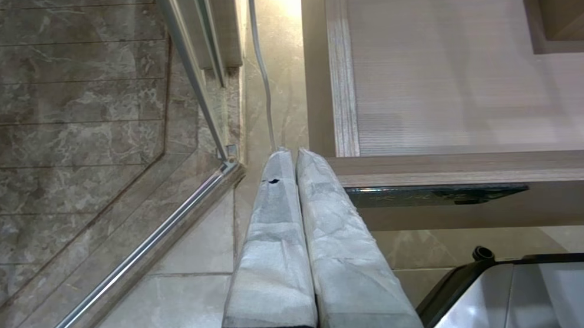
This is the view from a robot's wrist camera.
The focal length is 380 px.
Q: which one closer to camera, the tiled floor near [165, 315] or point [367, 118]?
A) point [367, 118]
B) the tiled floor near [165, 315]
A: A
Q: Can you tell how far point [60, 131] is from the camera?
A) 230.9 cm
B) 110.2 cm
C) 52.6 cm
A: C
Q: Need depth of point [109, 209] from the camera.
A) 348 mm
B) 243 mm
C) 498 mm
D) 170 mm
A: C
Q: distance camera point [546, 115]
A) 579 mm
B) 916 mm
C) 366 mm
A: C
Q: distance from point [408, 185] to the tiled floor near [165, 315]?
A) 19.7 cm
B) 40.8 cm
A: B
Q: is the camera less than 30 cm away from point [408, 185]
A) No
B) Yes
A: B
